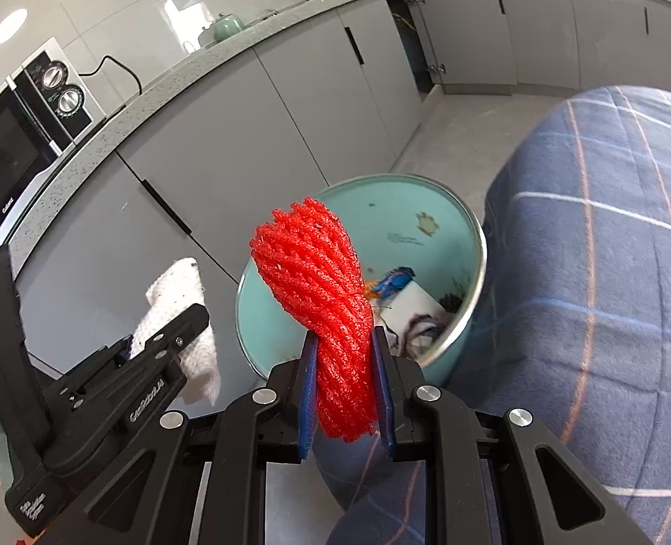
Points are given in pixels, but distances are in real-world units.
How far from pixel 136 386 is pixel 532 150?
32.4 centimetres

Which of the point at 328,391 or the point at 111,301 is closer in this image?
the point at 328,391

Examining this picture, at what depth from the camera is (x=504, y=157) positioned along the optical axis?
42.04 inches

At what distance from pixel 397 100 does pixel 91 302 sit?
1.223m

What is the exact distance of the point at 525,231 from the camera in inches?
6.97

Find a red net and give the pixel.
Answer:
[330, 323]

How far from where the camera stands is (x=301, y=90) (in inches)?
27.60

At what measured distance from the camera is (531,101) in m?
1.213

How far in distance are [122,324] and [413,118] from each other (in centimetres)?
133.7

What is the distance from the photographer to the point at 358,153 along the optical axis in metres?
0.968

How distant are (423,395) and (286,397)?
1.49 inches

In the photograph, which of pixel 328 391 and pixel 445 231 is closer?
pixel 328 391

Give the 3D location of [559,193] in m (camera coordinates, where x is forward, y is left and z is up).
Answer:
(0.177, -0.165, 0.057)

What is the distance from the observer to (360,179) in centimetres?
30.4

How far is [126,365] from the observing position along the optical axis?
12.2 centimetres

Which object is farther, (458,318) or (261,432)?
(458,318)

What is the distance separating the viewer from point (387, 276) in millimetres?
385

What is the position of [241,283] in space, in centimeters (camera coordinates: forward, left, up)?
(28.2, 8.9, -1.1)
